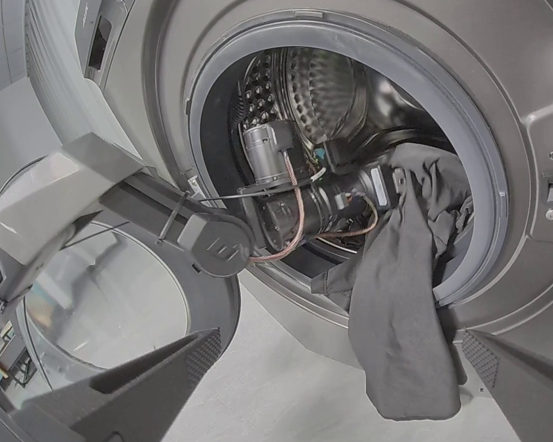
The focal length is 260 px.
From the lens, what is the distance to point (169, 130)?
30.6cm

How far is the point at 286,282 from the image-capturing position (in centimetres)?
40.0

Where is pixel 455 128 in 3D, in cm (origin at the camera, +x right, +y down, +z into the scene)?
(9.5, -5.1, 11.2)

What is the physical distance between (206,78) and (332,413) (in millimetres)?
636

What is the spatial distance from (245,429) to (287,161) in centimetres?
67.3

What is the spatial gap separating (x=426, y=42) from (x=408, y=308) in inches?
9.61

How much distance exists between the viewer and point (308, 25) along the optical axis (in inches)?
4.86

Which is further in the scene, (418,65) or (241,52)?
(241,52)

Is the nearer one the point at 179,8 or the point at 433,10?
the point at 433,10

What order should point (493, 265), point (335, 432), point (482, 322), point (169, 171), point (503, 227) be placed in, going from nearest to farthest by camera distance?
point (503, 227), point (493, 265), point (482, 322), point (169, 171), point (335, 432)

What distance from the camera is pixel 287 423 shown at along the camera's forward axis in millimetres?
521

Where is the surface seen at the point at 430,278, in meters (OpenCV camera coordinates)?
(0.151, 0.061, 0.224)

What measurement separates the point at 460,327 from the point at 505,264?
0.123 metres

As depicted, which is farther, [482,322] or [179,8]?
[482,322]

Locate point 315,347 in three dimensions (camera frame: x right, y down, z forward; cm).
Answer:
(8.3, 30.4, 58.1)

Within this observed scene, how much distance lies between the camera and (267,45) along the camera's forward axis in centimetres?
14.7

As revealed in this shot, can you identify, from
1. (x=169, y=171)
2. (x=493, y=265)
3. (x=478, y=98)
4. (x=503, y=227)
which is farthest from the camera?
(x=169, y=171)

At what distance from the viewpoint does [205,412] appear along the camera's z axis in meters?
0.668

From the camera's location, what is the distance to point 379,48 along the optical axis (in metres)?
0.110

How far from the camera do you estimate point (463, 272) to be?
17.6 centimetres

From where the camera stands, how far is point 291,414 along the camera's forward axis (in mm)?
535

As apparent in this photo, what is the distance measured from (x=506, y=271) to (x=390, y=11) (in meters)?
0.200

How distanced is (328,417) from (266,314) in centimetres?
42.9
